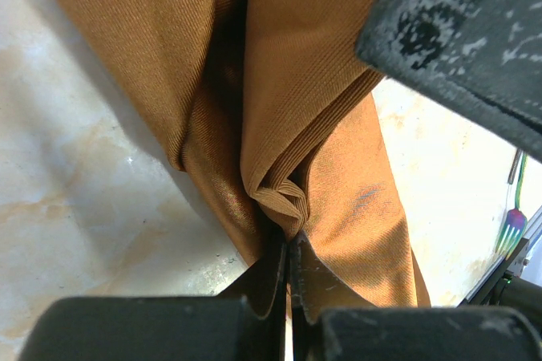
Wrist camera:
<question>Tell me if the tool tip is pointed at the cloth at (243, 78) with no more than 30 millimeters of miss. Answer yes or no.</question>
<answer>No</answer>
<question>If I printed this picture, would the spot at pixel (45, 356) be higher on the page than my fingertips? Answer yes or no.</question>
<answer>No</answer>
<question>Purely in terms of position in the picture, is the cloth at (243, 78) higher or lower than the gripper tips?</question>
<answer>Higher</answer>
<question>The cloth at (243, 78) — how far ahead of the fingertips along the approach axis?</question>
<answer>0.015 meters</answer>
